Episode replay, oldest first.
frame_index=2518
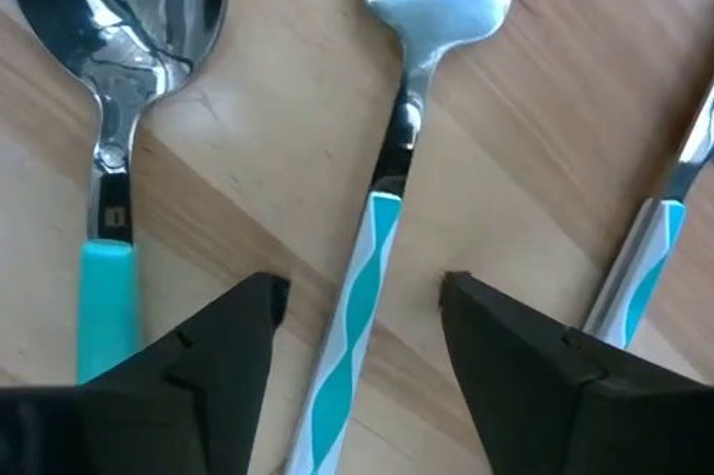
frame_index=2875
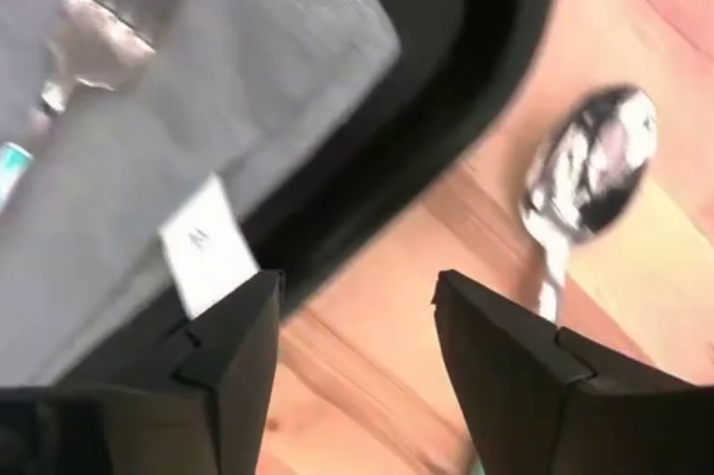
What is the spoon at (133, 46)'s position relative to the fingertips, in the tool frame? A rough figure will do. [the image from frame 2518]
I can touch the spoon at (133, 46) with my fingertips by moving 4 centimeters left, 5 centimeters up and 1 centimeter back.
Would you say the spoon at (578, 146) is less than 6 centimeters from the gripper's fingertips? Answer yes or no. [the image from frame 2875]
No
